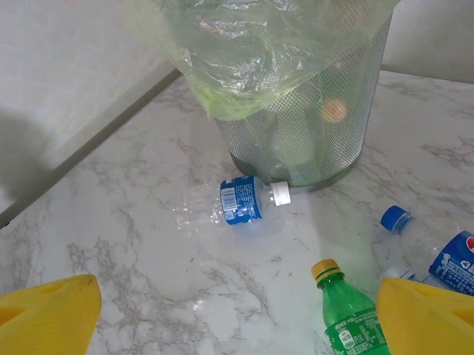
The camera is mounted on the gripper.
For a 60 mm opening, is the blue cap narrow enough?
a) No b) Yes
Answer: b
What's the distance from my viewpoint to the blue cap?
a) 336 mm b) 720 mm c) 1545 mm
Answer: a
